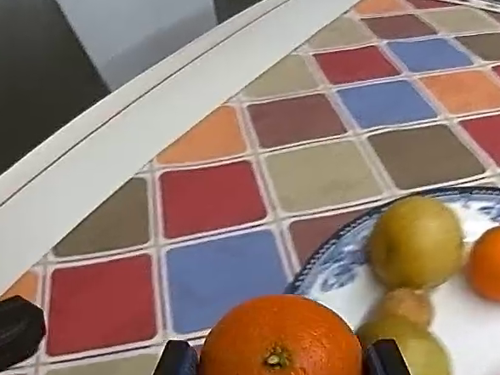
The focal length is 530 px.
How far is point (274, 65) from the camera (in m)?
0.48
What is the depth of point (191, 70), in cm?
49.5
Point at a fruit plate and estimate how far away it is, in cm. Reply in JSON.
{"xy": [486, 339], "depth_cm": 24.2}
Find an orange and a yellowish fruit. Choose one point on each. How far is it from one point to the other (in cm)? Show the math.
Orange: pixel (279, 373), depth ≈ 10.7 cm
Yellowish fruit: pixel (416, 247), depth ≈ 24.5 cm
Gap in the image plane ≈ 6.8 cm
Depth gap = 24.5 − 10.7 = 13.8 cm
Total distance = √(gap in the image plane² + depth gap²) = √(6.8² + 13.8²) = 15.4 cm
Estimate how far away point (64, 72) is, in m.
0.76
